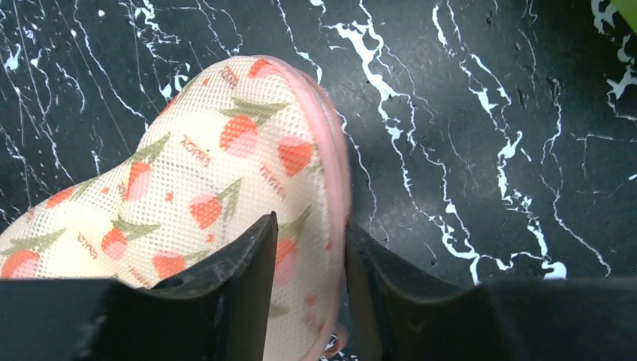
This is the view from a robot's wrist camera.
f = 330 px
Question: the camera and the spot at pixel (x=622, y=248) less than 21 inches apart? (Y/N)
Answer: Y

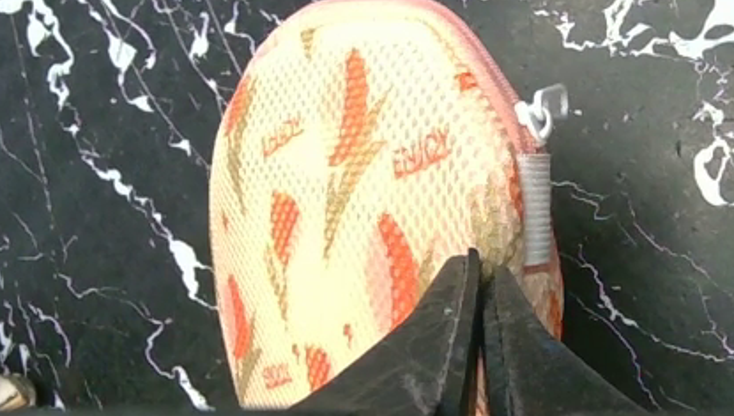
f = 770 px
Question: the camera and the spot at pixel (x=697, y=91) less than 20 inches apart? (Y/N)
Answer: Y

